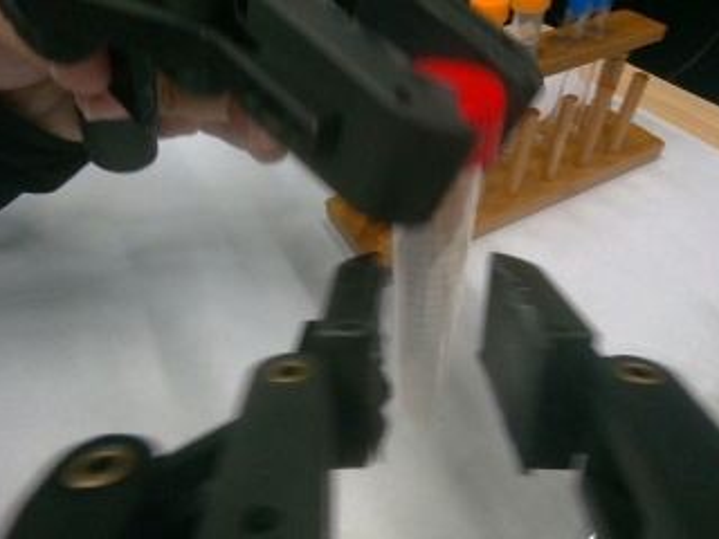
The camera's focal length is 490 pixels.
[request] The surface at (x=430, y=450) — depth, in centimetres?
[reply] 21.6 centimetres
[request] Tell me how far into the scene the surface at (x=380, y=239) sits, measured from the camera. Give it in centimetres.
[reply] 28.8 centimetres
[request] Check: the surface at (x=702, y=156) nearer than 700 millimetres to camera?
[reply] yes
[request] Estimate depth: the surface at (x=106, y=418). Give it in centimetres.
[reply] 23.6 centimetres
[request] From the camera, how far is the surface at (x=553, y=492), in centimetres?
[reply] 20.0 centimetres
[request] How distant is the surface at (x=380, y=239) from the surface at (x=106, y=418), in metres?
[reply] 0.167 metres
